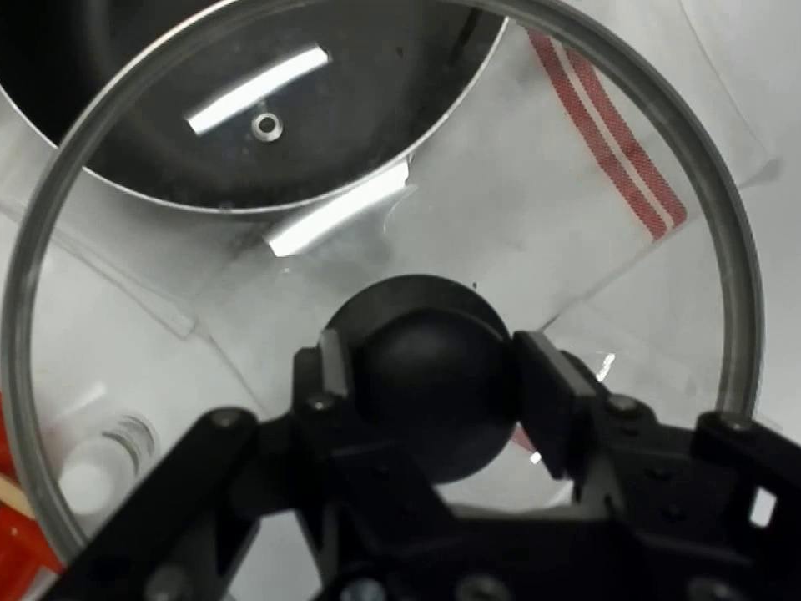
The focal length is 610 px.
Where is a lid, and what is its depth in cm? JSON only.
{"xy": [566, 174], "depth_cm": 37.1}
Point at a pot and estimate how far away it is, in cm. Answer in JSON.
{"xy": [224, 147], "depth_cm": 37.6}
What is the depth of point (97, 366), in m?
0.397
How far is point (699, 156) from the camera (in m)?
0.204
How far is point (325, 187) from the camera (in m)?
0.373
